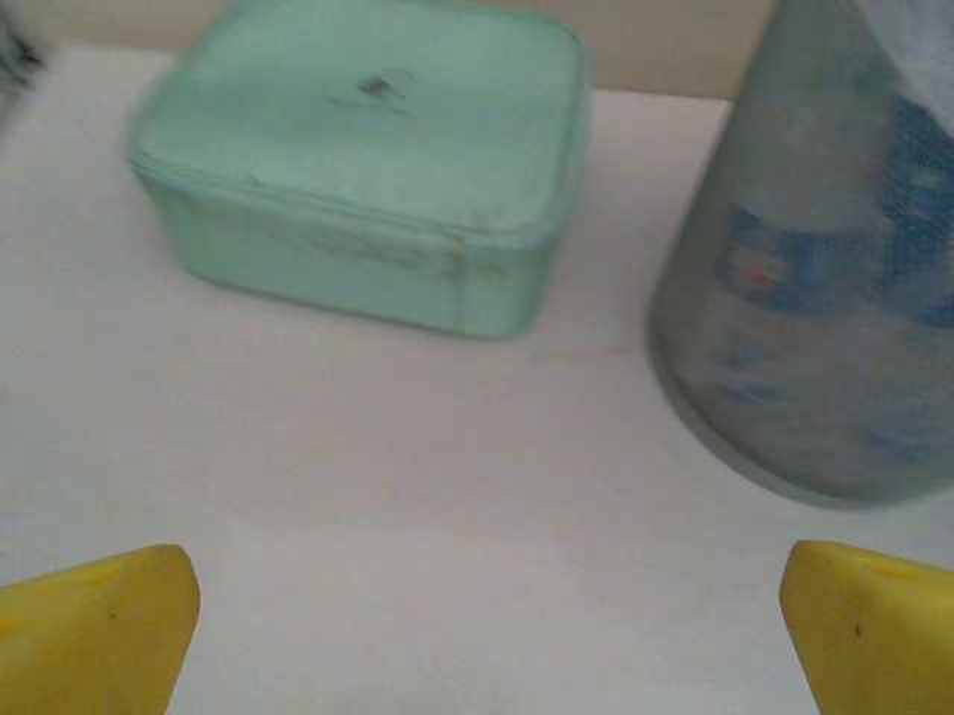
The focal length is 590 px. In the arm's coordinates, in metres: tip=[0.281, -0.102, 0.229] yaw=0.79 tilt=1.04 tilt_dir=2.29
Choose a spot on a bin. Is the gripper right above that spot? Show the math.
Bin: pixel (822, 298)
Spot straight below the gripper: (431, 684)
Gap right in the picture ≈ 0.145 m
Gap up in the picture ≈ 0.125 m
Picture right, in the arm's axes = (cos(yaw), sin(yaw)) = (cos(0.79), sin(0.79)) = (0.704, 0.710)
Picture up, in the arm's axes = (-sin(yaw), cos(yaw)) = (-0.710, 0.704)
Move = gap right × picture right + gap up × picture up = 0.145 × (0.704, 0.710) + 0.125 × (-0.710, 0.704) = (0.013, 0.191) m
Target = tip + move = (0.281, -0.102) + (0.013, 0.191) = (0.294, 0.089) m
Distance to move = √(0.013² + 0.191²) = 0.191 m
Lined up (within 0.02 m)? 0.191 ≥ 0.02, so no
